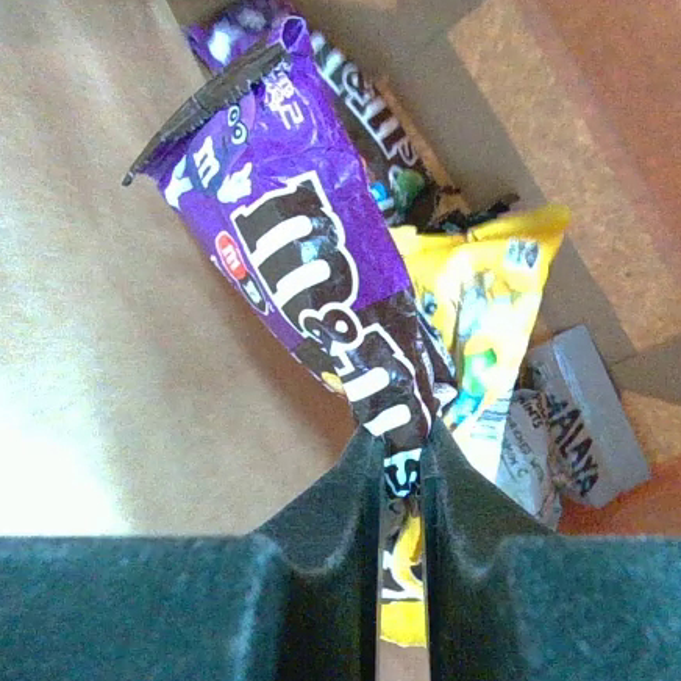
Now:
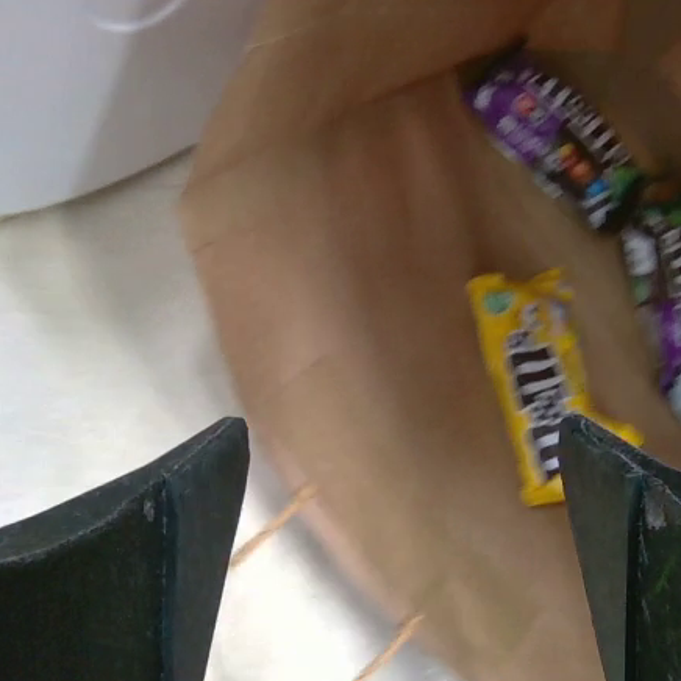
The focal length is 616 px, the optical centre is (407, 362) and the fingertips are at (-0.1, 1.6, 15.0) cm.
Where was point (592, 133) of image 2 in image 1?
[372, 119]
